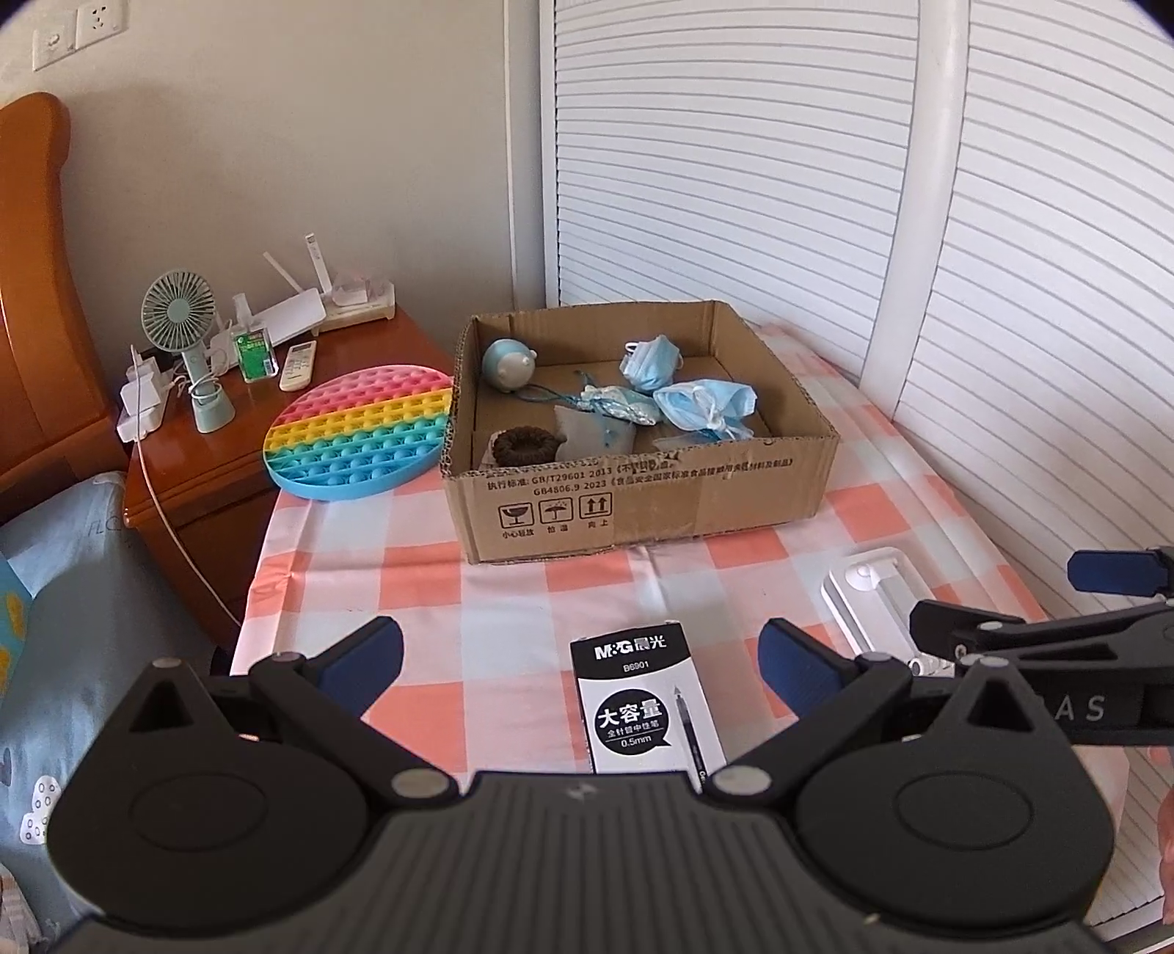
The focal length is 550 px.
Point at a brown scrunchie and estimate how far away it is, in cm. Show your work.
Position in the image: (519, 445)
Endpoints: (492, 449), (561, 442)
Apparent size = √((561 - 492)² + (449 - 442)²) = 69 px
Real size ≈ 5.2 cm
Distance = focal length × real size / apparent size = 550 × 5.2 / 69 = 41.4 cm
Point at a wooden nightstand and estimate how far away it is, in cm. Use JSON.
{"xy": [213, 488], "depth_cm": 53.4}
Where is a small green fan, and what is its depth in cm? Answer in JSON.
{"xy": [177, 303], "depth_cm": 50.4}
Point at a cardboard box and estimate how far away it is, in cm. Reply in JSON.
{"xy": [650, 494], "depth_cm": 33.6}
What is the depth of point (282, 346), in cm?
74.6
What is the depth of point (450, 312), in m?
1.049
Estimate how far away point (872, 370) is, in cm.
51.0
